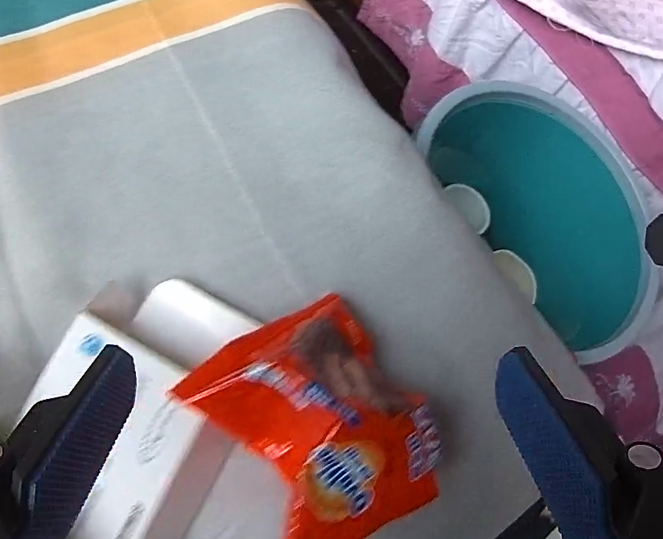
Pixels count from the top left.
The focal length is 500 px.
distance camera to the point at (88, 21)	9.5 in
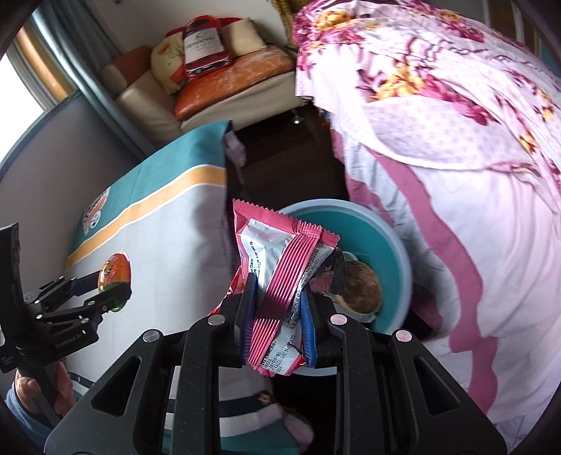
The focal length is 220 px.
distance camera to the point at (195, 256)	10.2 in
